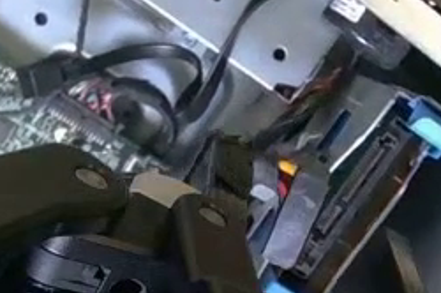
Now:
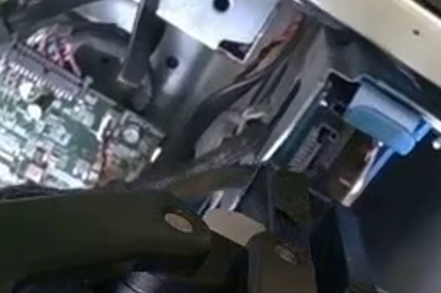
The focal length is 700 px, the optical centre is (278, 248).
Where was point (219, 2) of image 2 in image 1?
[278, 53]
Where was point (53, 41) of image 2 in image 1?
[93, 92]
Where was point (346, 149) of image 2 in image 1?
[401, 153]
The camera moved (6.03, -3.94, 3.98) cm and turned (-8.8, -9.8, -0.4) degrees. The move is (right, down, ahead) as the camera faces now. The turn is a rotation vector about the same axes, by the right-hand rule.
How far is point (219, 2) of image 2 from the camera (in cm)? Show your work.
Same point in image 1: (278, 53)
Lens distortion: small
With the camera's turn undone = (278, 53) rotated by (8.8, 9.8, 0.4) degrees = (405, -73)
Parallax in x = 405 - 219 = 186 px
Pixels from centre = 405 - 278 = 127 px
Depth = (focal length * move right - pixels from centre * move ahead) / parallax = (700 * 6.03 - 127 * 3.98) / 186 = (4221 - 505.46) / 186 = 3715.54 / 186 = 20.0 cm
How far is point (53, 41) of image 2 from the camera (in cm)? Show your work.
Same point in image 1: (93, 92)
Lens distortion: small
With the camera's turn undone = (93, 92) rotated by (8.8, 9.8, 0.4) degrees = (213, -20)
Parallax in x = 213 - 53 = 160 px
Pixels from centre = 213 - 278 = -65 px
Depth = (focal length * move right - pixels from centre * move ahead) / parallax = (700 * 6.03 - (-65) * 3.98) / 160 = (4221 - (-258.7)) / 160 = 4479.7 / 160 = 28.0 cm
